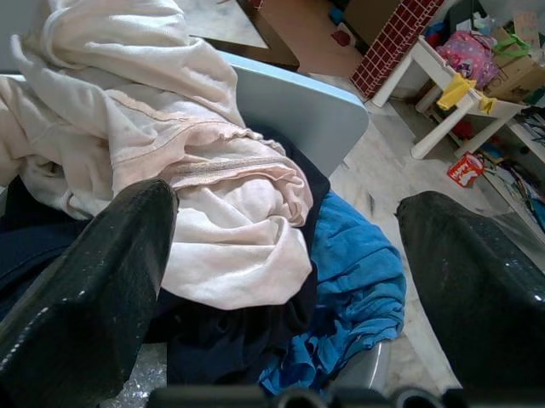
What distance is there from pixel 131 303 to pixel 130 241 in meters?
0.013

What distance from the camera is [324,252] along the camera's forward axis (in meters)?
0.314

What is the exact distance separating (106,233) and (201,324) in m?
0.152

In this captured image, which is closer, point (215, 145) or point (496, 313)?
point (496, 313)

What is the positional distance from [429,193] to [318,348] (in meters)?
0.249

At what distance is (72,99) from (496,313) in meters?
0.235

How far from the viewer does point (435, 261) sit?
84mm

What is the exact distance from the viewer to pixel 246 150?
235 millimetres

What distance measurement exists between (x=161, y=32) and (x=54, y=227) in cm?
14.1

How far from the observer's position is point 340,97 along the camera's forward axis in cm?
41.9

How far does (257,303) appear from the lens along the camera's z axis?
20.6 cm

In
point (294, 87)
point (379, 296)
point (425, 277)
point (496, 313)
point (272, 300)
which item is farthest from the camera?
point (294, 87)

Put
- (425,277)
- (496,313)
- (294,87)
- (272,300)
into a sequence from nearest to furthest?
(496,313)
(425,277)
(272,300)
(294,87)

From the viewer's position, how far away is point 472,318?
0.230 feet

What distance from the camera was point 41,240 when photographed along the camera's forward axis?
0.195 meters

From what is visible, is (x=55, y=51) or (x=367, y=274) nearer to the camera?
(x=55, y=51)

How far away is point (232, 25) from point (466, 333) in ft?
3.226

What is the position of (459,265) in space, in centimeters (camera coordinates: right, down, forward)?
(4.0, 1.4, 7.4)

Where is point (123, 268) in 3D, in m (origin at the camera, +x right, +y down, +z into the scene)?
(-0.027, 0.013, 0.064)

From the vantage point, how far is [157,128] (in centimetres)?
21.4

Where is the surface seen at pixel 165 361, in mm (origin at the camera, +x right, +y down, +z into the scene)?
(-59, 92, 198)

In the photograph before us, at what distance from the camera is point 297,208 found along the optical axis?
0.831 feet
